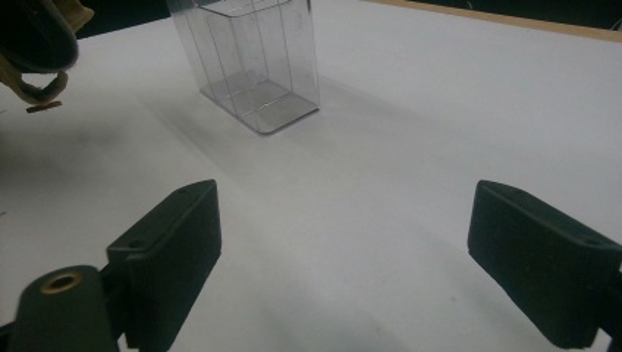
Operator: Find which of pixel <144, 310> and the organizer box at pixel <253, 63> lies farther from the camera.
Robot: Farther: the organizer box at pixel <253, 63>
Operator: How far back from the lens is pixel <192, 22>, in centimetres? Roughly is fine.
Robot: 24 centimetres or so.
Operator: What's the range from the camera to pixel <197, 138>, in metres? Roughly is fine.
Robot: The camera is 0.25 metres from pixel <197, 138>.
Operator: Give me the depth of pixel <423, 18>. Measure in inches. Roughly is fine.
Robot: About 17 inches.
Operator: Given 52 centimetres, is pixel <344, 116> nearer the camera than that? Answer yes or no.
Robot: Yes
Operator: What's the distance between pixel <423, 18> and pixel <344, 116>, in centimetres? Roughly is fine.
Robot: Around 27 centimetres, point to point.
